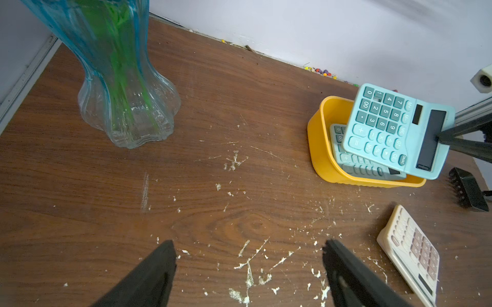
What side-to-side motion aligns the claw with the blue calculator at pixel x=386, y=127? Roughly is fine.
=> 9 in right, more or less.
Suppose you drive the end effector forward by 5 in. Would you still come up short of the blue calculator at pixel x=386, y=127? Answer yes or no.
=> yes
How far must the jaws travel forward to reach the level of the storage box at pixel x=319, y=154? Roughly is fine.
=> 9 in more.
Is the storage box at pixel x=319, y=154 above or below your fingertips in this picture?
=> In the picture, the storage box at pixel x=319, y=154 is above the fingertips.
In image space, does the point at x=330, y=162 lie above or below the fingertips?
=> The point at x=330, y=162 appears above the fingertips in the image.
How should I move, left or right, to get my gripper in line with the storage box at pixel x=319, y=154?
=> Looks like right.
